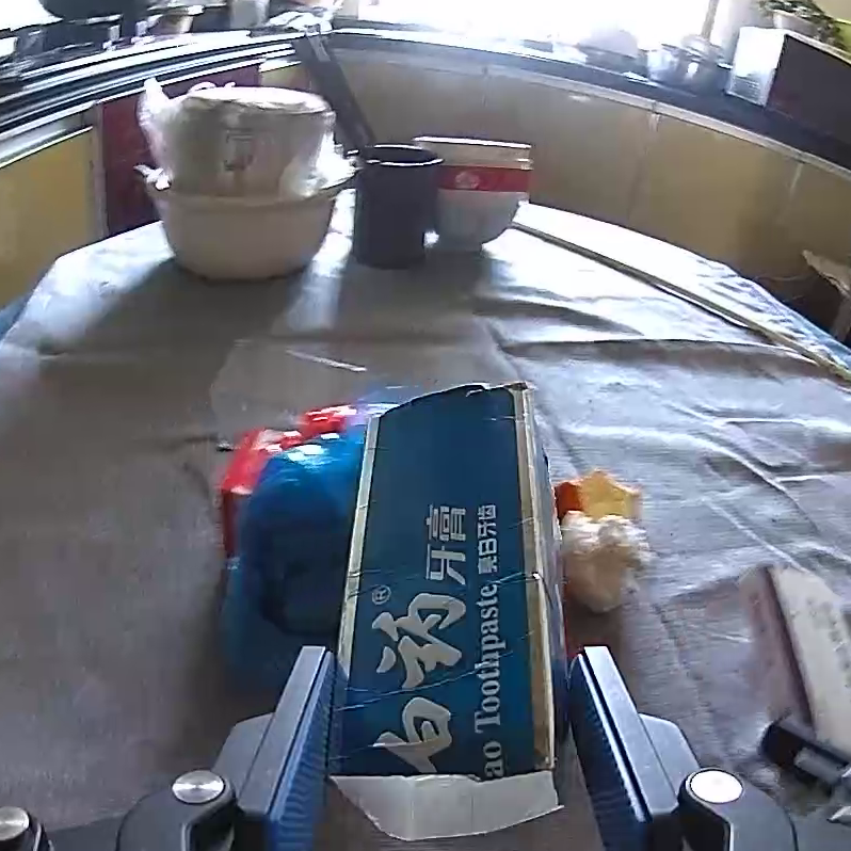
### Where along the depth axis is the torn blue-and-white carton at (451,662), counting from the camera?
That's 4.2 inches.

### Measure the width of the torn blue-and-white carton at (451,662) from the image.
Just about 1.5 inches.

